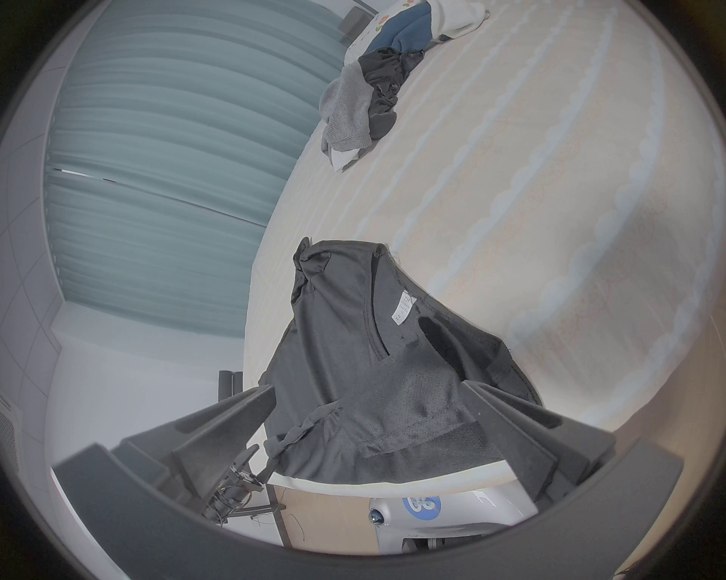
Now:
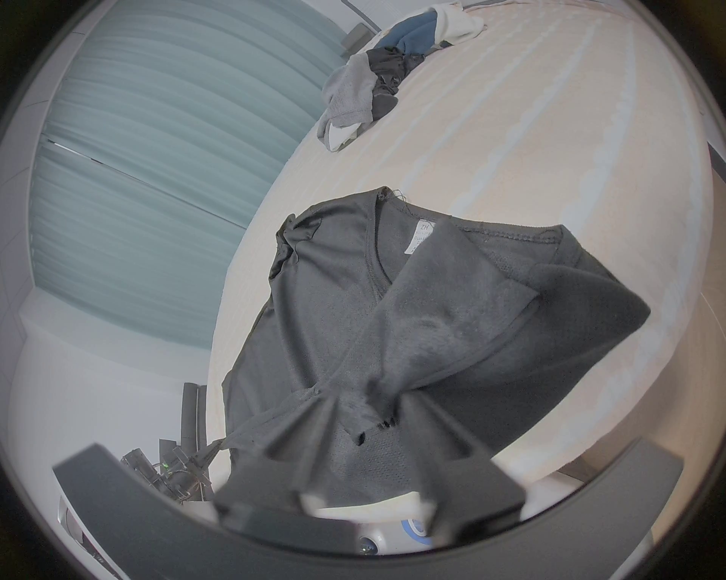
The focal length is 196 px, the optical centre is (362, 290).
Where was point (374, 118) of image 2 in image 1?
[374, 139]
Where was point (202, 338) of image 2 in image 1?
[233, 329]
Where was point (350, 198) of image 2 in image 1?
[351, 246]
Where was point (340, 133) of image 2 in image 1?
[342, 156]
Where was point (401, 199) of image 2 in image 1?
[392, 260]
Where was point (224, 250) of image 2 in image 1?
[245, 246]
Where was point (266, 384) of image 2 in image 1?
[296, 390]
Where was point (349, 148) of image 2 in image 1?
[353, 171]
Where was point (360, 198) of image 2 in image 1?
[359, 250]
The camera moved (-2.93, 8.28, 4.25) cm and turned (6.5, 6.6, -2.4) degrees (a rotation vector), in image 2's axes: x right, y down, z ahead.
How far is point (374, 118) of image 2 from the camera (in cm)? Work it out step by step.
In image 1: (374, 139)
Lens distortion: too large to triangulate
Depth ≈ 29.8 cm
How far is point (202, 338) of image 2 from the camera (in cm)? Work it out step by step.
In image 1: (233, 329)
Lens distortion: too large to triangulate
Depth ≈ 193.4 cm
